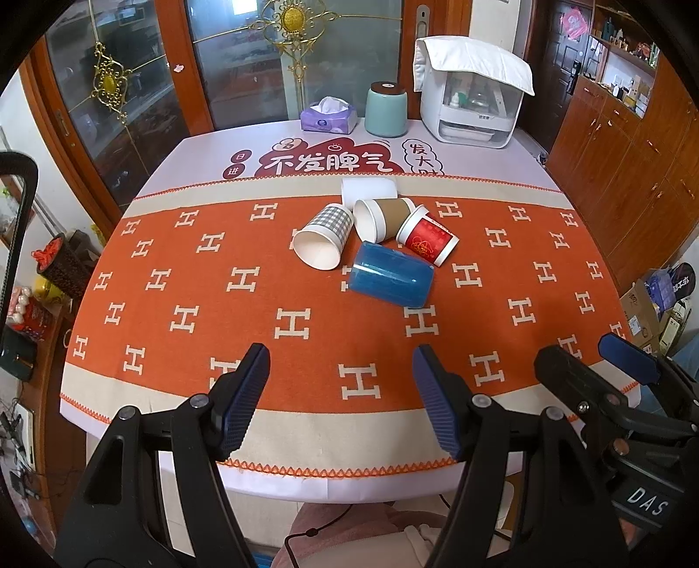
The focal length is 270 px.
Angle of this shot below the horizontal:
58 degrees
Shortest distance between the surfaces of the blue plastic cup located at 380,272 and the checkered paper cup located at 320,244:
31 mm
